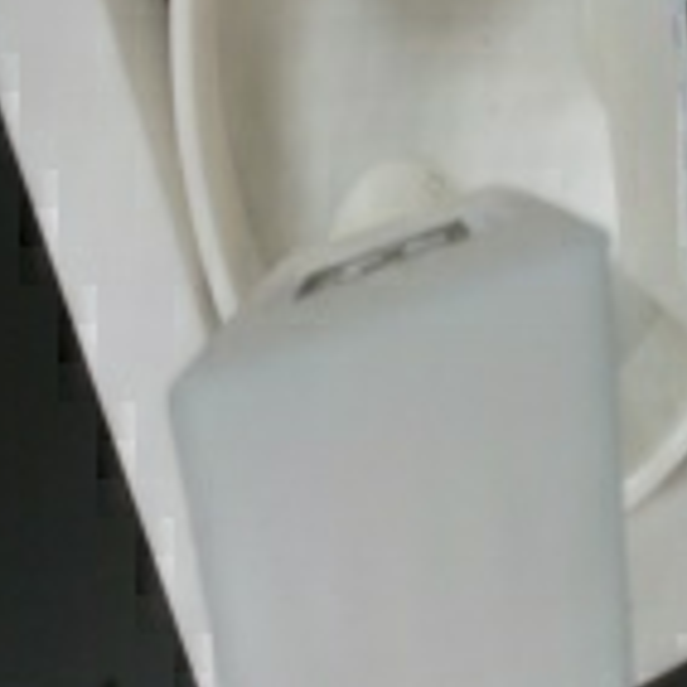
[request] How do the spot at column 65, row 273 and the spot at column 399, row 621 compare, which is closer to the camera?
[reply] The spot at column 399, row 621
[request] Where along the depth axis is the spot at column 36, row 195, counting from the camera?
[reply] 12.6 centimetres
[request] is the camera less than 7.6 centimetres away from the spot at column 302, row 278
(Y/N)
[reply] N
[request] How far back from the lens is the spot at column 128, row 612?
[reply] 17.9 centimetres
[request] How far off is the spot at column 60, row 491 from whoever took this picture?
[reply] 17.3 centimetres
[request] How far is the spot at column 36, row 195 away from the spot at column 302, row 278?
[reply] 5.6 centimetres
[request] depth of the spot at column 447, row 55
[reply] 14.0 centimetres
